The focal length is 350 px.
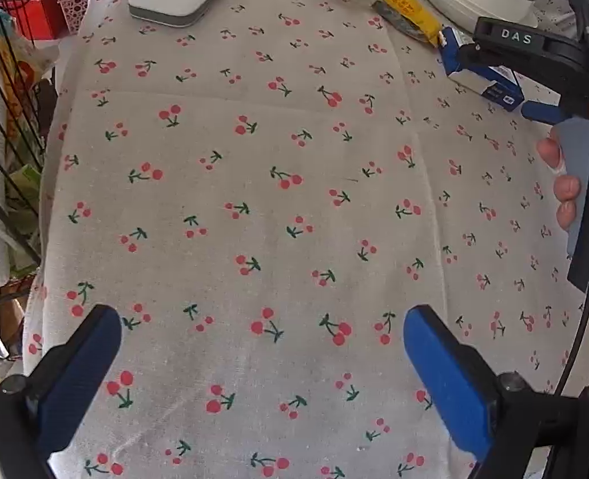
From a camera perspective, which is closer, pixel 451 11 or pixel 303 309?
pixel 303 309

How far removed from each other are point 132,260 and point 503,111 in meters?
0.340

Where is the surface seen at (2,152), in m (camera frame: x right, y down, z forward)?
(-0.180, -0.051, 0.158)

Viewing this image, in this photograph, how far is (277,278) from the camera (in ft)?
0.567

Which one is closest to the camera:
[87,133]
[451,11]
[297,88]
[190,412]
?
[190,412]

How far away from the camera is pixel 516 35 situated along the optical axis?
6.32 inches

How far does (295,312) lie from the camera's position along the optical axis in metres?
0.170

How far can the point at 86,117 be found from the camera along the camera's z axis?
172 mm

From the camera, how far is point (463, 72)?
0.853 feet

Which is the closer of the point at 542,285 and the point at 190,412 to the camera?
the point at 190,412

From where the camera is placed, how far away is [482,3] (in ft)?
0.904

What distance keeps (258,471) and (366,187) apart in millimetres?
165

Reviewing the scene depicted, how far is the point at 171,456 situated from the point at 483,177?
27.0 cm

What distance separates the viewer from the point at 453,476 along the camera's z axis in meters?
0.155

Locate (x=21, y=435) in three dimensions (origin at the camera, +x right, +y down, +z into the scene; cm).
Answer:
(-5.3, 4.1, 4.6)

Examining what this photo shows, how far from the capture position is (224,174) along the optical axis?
18.4cm

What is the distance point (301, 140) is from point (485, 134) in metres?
0.174
